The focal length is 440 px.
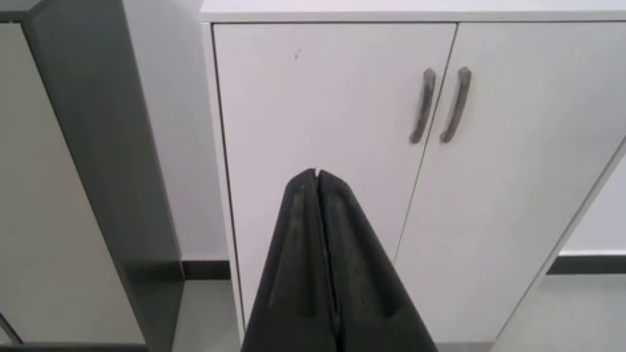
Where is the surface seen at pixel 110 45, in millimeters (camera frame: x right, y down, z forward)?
(-285, -183, 616)

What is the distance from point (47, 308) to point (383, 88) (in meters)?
0.650

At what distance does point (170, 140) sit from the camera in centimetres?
82.9

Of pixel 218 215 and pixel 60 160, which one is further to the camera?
pixel 218 215

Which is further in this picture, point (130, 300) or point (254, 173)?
point (130, 300)

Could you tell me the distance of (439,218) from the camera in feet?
2.021

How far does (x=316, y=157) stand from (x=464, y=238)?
0.862 feet

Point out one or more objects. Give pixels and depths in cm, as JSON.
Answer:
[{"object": "cabinet", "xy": [441, 158], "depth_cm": 55.0}]

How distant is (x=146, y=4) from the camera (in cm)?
67.8

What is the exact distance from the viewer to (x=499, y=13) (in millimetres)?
446

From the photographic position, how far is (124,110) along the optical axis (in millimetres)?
670

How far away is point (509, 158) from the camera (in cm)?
55.4

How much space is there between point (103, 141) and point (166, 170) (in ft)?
0.951

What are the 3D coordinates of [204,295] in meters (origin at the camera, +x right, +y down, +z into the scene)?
(-0.266, 0.289, 1.040)

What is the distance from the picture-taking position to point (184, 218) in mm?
958

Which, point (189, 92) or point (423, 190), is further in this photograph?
point (189, 92)

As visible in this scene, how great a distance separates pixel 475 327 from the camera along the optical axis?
2.641ft
